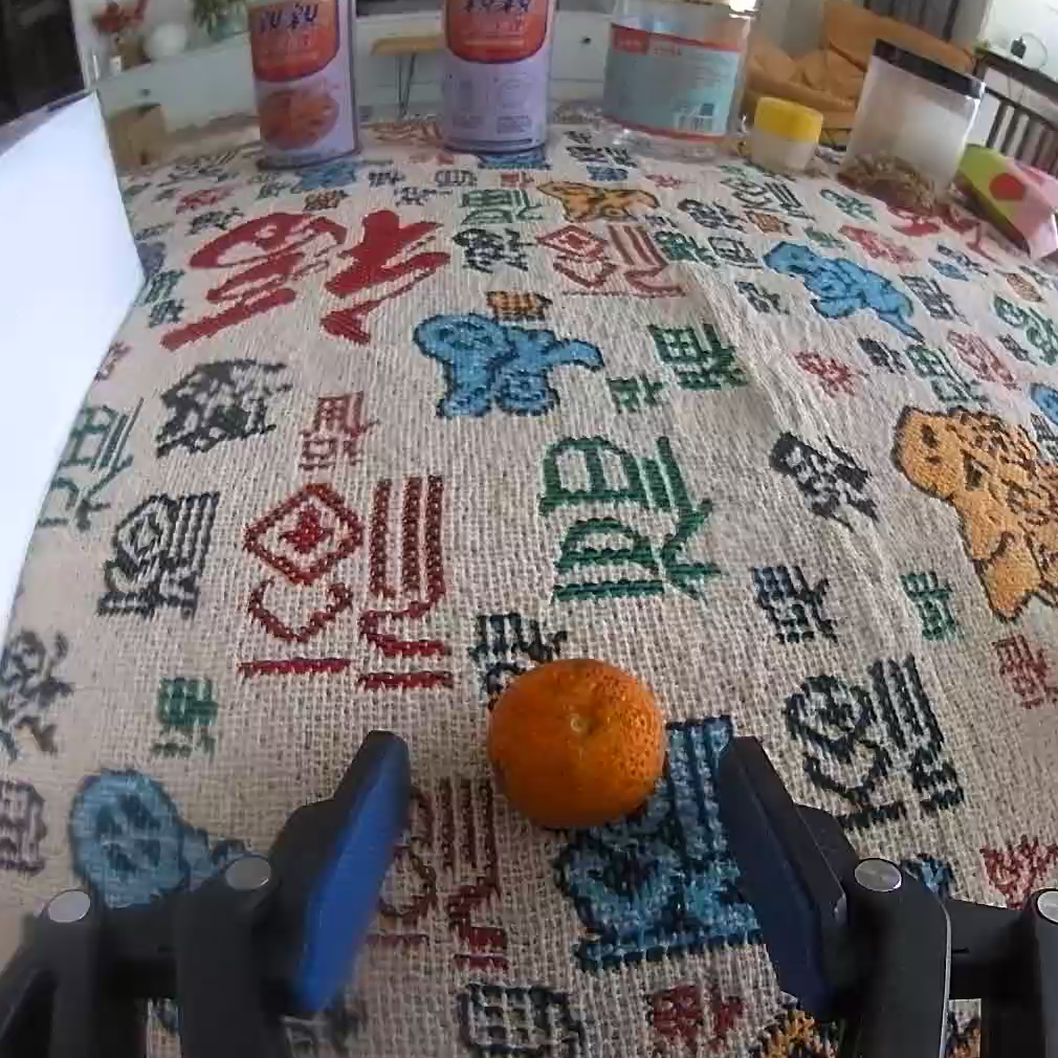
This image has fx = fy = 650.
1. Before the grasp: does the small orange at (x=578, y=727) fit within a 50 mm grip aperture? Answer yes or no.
Yes.
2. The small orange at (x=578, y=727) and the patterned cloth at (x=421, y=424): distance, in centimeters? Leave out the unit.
10.6
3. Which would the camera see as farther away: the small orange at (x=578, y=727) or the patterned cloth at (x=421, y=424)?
patterned cloth
